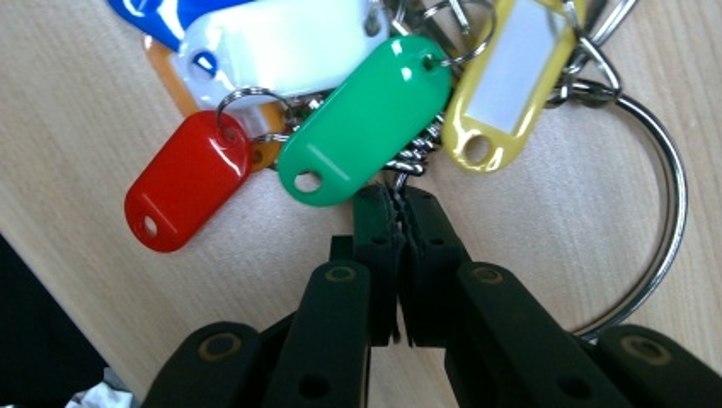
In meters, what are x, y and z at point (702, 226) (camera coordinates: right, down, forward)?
(0.106, 0.007, 0.114)

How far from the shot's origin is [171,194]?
0.326ft

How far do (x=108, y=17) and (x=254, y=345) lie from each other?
0.092 meters

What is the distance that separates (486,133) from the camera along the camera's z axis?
9.3cm

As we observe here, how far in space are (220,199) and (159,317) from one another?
0.157 feet

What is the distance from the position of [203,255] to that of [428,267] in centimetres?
7.0

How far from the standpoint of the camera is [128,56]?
0.096 m

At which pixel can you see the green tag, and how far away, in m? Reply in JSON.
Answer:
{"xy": [366, 119], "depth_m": 0.090}

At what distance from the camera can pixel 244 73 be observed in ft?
0.295

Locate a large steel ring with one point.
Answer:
(596,128)

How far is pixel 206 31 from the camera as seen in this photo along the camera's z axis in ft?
0.288

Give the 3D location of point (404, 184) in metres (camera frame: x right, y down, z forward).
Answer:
(0.011, -0.005, 0.092)

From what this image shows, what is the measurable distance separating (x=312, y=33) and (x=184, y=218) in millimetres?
59

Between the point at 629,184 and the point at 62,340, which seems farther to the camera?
the point at 62,340

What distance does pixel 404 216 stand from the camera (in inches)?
3.46

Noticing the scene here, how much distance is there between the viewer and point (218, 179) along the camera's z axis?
9.8cm

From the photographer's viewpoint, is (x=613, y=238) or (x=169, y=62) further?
(x=613, y=238)

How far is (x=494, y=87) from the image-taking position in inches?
3.59

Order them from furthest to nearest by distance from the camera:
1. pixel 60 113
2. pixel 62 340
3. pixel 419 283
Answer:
pixel 62 340 → pixel 60 113 → pixel 419 283
